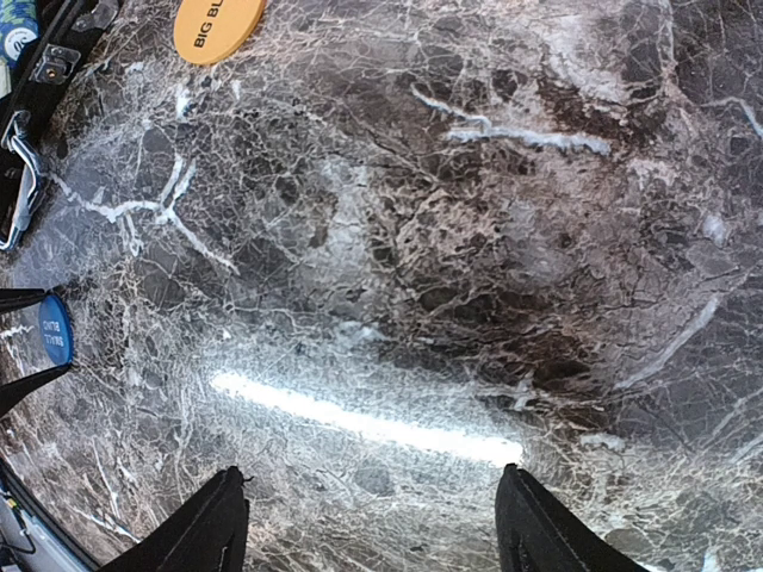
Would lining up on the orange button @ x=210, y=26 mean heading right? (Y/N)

N

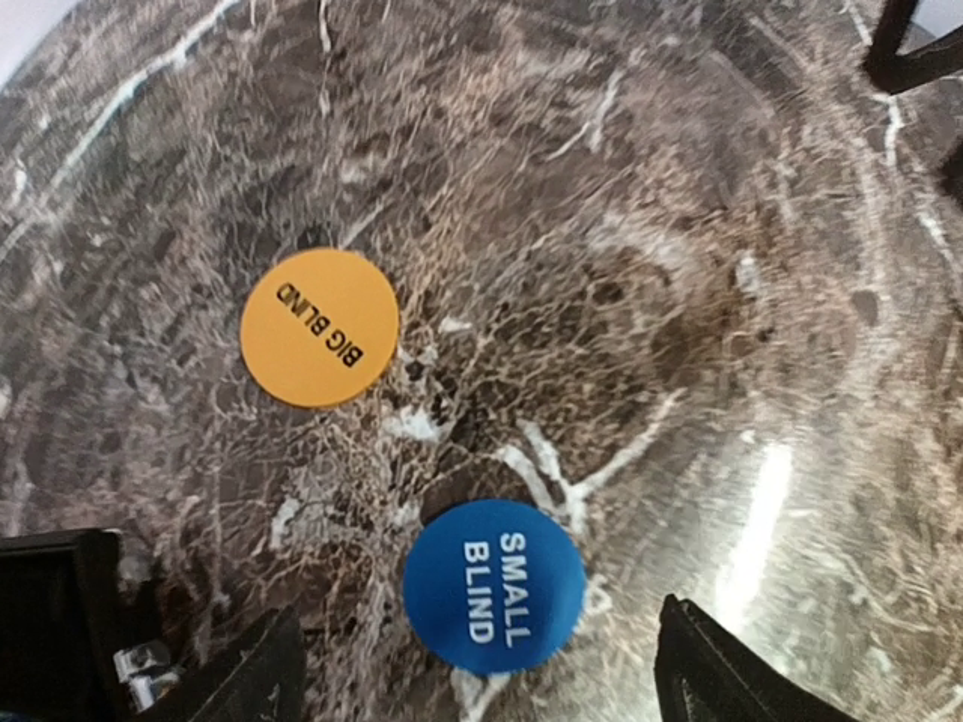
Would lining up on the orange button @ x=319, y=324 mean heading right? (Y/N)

N

